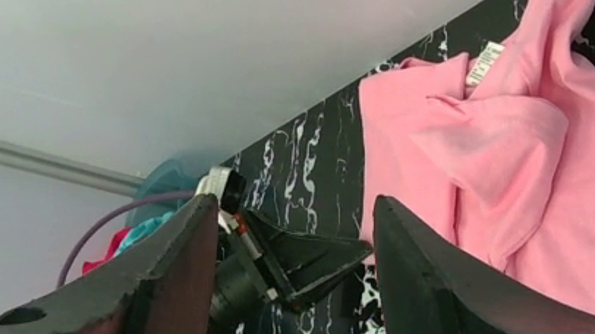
Q: What's the remaining forward stroke to the tiny white neck tag? Reply in plain English.
A: Estimated 27.3 centimeters.
Q: What lateral offset do the fingertips have to make up to be aligned with the tiny white neck tag? Reply in plain English.
A: 16.0 centimeters right or so.
Q: Range to the cloth seen at (515, 166)? Reply in plain English.
A: It's about 37.3 centimeters away.
Q: In which direction and by how much should the end effector translate sideways to align with the cloth seen at (515, 166)? Reply in plain English.
A: It comes to 14.2 centimeters right.
